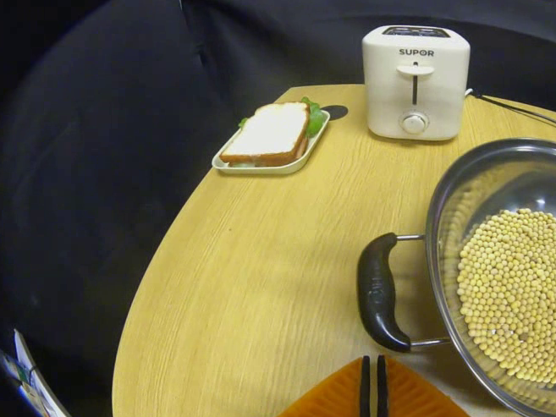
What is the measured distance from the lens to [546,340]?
97 millimetres

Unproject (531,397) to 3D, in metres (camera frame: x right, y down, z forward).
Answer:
(0.140, 0.130, 0.068)

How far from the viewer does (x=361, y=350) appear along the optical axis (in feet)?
0.513

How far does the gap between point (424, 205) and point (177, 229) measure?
10.92 inches

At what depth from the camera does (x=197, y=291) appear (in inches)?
9.55

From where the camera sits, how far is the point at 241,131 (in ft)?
1.194

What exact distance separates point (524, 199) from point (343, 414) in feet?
0.822

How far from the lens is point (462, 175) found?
6.34 inches

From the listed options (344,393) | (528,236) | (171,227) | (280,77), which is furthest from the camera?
(280,77)

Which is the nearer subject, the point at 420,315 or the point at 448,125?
the point at 420,315

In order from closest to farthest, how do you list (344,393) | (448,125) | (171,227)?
(344,393) < (448,125) < (171,227)

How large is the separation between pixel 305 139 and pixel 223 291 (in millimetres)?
217

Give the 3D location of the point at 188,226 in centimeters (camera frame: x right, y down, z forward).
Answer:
(-10.9, 1.9, 31.4)

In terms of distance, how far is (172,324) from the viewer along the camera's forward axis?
22.7 cm

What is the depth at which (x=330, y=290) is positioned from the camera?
0.198m

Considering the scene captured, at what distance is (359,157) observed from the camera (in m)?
0.303

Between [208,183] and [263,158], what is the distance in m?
0.094

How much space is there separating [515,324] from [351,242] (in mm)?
157

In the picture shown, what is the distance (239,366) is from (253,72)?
0.694 m

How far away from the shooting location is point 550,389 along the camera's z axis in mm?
67

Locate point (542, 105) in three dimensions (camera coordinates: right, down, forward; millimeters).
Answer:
(528, -307, 343)

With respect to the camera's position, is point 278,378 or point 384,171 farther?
point 384,171

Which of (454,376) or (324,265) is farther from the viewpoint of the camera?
(324,265)
